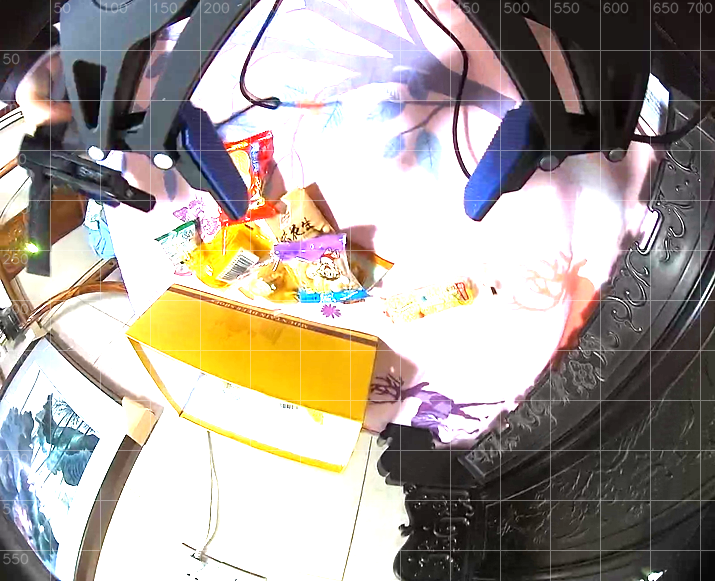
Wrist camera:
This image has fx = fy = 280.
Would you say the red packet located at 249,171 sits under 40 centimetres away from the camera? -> Yes.
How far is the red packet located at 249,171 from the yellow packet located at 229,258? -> Approx. 9.6 centimetres.
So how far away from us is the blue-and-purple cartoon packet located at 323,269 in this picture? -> Approx. 24.3 centimetres.
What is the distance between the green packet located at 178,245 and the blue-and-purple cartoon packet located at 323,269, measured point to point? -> Approx. 20.0 centimetres.
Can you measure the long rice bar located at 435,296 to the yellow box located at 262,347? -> Approx. 19.6 centimetres.
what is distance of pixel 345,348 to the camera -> Approx. 31.8 centimetres.
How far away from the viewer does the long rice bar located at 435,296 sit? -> Approx. 26.7 centimetres.
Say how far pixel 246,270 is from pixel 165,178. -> Approx. 16.8 centimetres.
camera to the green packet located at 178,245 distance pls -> Approx. 28.4 centimetres.
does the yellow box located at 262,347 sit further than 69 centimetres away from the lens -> No.
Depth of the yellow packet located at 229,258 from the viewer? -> Approx. 26.4 centimetres.
